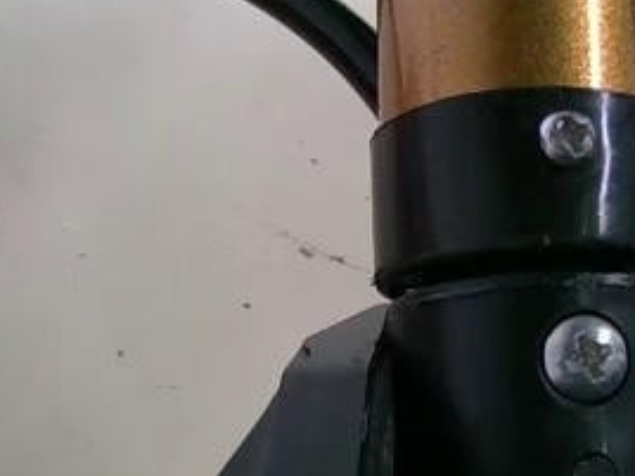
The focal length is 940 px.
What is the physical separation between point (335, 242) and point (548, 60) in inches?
6.46

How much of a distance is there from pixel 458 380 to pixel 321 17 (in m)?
0.061

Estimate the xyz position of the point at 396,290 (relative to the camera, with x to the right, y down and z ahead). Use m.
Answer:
(0.007, 0.005, 0.086)

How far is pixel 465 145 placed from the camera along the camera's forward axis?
0.080 m

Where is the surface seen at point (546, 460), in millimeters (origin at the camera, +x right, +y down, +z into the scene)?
(18, 18, 72)

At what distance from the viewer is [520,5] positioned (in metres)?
0.082

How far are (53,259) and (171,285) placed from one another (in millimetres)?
29

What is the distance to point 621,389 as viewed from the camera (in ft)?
0.240

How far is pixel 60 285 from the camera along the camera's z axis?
0.739 ft

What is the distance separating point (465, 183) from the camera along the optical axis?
7.9 cm

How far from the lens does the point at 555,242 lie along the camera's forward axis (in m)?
0.075

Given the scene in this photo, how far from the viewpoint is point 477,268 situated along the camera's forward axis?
0.079m

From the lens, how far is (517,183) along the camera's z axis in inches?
3.04

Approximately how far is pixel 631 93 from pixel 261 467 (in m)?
0.045

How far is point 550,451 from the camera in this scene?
72 millimetres

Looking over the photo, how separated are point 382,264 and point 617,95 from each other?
26 mm

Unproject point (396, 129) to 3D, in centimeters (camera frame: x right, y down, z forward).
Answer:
(0.8, -1.0, 8.7)
